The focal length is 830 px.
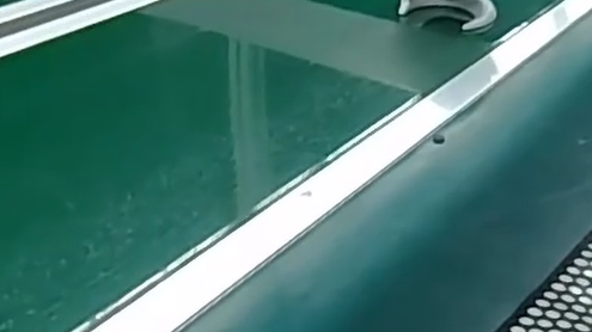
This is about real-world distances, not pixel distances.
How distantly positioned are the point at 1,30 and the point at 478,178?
0.585 meters

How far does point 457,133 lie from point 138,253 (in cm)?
31.1

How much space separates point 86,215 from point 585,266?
0.364m

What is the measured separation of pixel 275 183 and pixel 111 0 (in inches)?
19.16

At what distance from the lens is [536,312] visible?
20.60 inches

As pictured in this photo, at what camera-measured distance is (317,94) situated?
81.4 cm

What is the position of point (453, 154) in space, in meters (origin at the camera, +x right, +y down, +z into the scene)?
(0.135, -0.010, 0.703)

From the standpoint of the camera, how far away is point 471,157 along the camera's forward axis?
2.287 ft

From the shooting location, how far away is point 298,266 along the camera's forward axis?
555mm

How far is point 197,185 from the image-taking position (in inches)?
26.16

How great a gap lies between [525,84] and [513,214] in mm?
255

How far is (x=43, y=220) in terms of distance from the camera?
62.1 cm

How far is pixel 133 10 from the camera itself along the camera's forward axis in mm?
1012

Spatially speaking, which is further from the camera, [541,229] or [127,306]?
[541,229]

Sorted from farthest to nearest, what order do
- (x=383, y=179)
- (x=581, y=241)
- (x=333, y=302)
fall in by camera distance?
(x=383, y=179) → (x=581, y=241) → (x=333, y=302)

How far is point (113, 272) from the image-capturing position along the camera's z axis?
566mm

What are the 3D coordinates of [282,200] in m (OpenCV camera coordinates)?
(-0.010, 0.026, 0.636)

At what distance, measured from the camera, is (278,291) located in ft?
1.745

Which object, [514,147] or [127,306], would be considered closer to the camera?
[127,306]

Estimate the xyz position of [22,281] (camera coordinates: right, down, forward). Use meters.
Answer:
(-0.180, 0.076, 0.558)

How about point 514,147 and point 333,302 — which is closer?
point 333,302

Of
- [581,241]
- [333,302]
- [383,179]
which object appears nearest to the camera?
[333,302]

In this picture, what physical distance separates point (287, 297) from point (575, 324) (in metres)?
0.182
